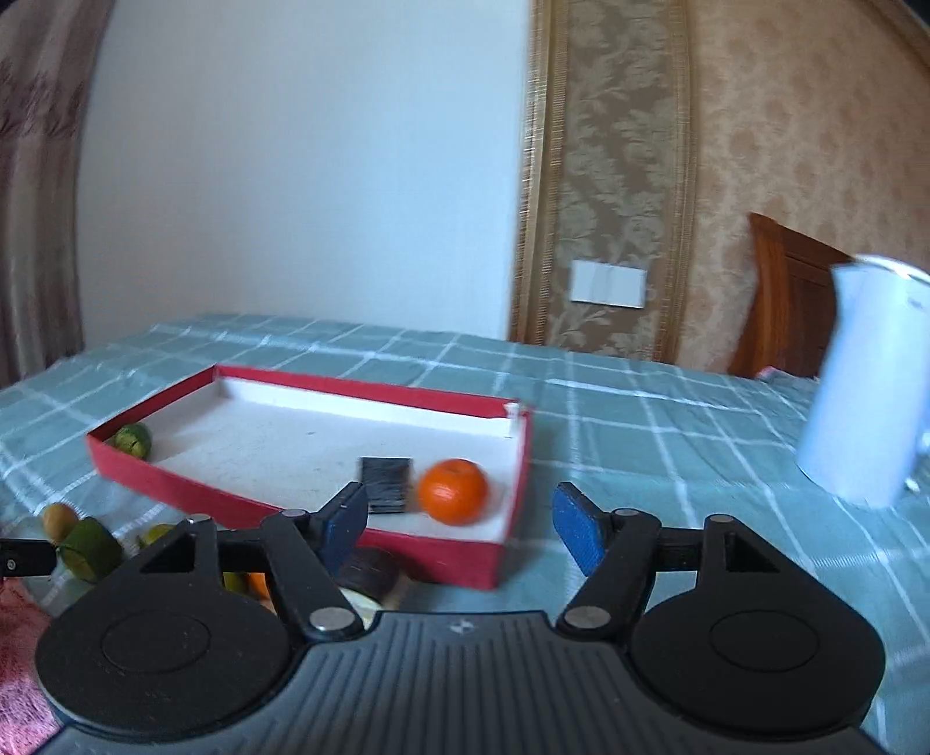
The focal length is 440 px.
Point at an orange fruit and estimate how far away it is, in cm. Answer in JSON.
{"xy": [453, 488], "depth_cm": 25.1}
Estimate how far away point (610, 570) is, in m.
0.070
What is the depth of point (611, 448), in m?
0.377
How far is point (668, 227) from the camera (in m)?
0.856
